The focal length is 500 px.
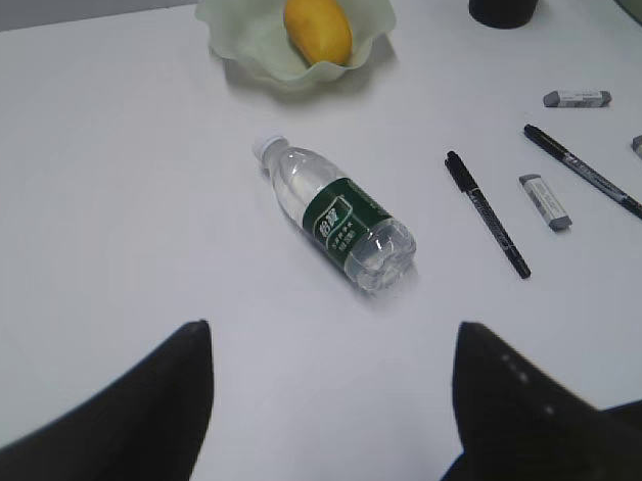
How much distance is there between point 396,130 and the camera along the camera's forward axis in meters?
0.51

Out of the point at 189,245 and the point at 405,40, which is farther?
the point at 405,40

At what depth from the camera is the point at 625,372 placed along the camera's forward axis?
0.37m

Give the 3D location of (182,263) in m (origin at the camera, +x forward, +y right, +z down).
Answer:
(0.425, -0.117, 0.020)

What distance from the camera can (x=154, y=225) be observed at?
448 millimetres

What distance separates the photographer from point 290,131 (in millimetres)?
508

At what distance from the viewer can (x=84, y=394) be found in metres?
0.37

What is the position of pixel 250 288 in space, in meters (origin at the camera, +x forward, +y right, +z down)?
(0.412, -0.057, 0.039)

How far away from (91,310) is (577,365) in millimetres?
372

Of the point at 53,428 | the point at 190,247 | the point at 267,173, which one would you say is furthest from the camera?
the point at 267,173

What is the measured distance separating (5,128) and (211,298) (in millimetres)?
306

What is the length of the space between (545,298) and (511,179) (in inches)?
4.83

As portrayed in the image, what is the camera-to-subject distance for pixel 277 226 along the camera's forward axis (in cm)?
44.5

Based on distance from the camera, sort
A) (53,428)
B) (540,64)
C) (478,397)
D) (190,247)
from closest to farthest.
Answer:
(53,428)
(478,397)
(190,247)
(540,64)

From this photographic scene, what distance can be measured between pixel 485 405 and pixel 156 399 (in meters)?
0.06

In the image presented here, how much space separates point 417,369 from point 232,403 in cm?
13.6

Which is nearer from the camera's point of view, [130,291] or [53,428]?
[53,428]

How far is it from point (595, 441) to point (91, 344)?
38.4 cm

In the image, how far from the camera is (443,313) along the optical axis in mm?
398

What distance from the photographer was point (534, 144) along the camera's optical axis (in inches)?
19.42

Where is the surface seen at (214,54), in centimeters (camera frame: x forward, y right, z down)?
(57.8, -12.4, -21.5)

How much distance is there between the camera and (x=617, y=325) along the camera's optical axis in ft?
1.28

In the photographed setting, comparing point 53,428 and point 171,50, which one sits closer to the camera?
point 53,428
